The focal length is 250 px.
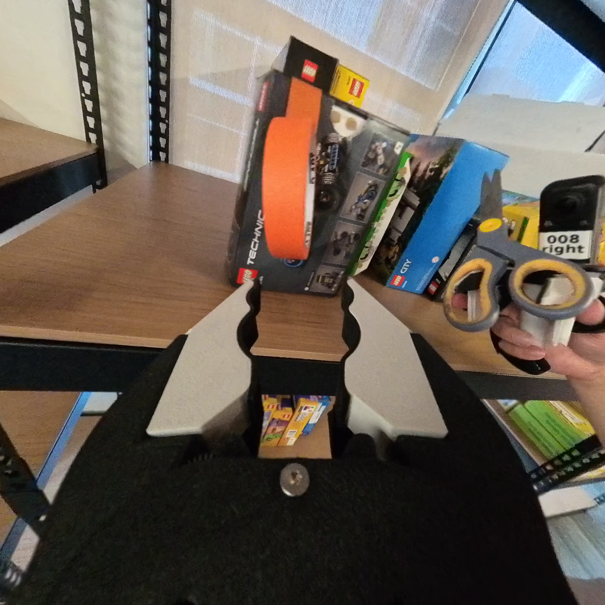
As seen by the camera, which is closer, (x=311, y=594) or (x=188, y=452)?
(x=311, y=594)

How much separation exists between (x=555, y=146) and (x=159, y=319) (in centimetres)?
73.9

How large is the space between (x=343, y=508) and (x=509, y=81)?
1040 millimetres

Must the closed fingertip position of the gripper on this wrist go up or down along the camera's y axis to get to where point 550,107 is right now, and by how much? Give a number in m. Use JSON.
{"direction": "up", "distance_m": 0.380}

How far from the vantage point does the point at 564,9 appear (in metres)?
0.590

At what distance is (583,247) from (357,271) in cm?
25.1

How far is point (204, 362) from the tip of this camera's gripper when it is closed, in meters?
0.085

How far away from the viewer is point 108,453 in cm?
5.8

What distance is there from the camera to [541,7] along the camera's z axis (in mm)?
582

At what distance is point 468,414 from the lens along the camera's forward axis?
0.216ft

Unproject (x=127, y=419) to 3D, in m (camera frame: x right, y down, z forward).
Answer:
(-0.045, 0.030, 0.065)

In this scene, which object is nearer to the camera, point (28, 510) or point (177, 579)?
point (177, 579)

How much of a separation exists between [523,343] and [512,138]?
53.6cm

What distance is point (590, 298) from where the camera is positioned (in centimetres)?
16.3

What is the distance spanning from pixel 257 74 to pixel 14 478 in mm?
790

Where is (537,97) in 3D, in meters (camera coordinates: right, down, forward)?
(0.657, -0.574, 0.710)

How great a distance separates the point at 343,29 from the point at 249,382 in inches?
31.73

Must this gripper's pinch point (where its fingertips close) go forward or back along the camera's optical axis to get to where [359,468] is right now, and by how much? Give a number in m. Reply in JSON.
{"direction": "back", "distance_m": 0.101}

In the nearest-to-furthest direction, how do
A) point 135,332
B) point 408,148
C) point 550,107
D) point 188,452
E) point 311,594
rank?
point 311,594 < point 188,452 < point 135,332 < point 408,148 < point 550,107

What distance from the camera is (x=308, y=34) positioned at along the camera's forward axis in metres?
0.556

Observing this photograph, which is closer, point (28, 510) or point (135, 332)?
point (135, 332)

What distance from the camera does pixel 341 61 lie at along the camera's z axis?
1.964 feet

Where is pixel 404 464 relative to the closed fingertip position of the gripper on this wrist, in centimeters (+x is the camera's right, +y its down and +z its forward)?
(2.4, 5.1, -9.5)

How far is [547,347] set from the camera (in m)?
0.252

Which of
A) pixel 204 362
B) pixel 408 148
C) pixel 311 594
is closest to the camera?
pixel 311 594

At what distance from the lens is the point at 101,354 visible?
0.189 metres

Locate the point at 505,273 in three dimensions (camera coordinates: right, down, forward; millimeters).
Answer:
(176, -25, 220)
